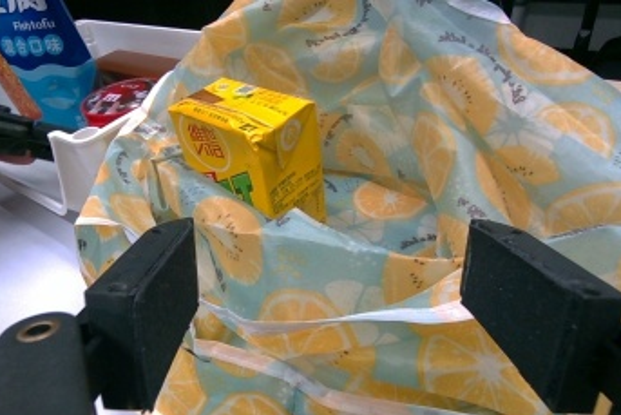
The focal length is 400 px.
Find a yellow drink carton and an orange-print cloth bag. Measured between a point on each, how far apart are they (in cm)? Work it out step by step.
Yellow drink carton: at (247, 144), depth ≈ 17.1 cm
Orange-print cloth bag: at (455, 116), depth ≈ 20.0 cm
Offset across the image ≈ 10.4 cm
Depth offset = 20.0 - 17.1 = 2.9 cm
Distance = sqrt(offset across the image^2 + depth offset^2) = sqrt(10.4^2 + 2.9^2) = 10.8 cm
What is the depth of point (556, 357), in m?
0.068
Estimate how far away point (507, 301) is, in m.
0.081
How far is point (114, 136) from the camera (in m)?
0.249
